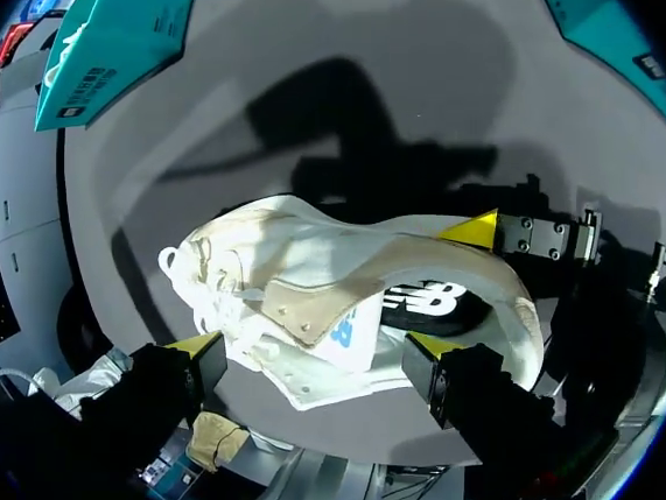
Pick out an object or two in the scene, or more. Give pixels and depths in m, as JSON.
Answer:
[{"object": "tongue", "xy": [360, 337], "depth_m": 0.112}, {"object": "dark insole", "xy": [433, 301], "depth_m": 0.151}]

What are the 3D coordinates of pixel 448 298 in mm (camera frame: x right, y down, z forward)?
(76, 32, 148)

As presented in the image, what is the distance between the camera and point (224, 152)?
20.4 cm

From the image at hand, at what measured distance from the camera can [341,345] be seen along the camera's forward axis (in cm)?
11.6

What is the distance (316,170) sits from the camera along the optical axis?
7.40 inches

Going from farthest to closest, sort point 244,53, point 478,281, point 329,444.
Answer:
point 329,444 → point 244,53 → point 478,281

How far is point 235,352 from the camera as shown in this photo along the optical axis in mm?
138

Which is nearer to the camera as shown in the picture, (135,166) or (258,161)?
(258,161)

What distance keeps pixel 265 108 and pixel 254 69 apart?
1.76 inches

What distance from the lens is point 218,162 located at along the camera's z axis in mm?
209

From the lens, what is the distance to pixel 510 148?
13.9 cm

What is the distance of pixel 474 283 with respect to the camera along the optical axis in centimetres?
9.6

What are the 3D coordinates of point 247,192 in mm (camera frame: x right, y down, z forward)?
(-77, -52, 211)

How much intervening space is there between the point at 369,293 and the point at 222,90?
22.6 cm

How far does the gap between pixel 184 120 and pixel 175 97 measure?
0.040 m

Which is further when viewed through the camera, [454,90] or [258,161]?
[258,161]

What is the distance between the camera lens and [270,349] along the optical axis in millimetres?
132

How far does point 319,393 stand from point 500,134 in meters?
0.210
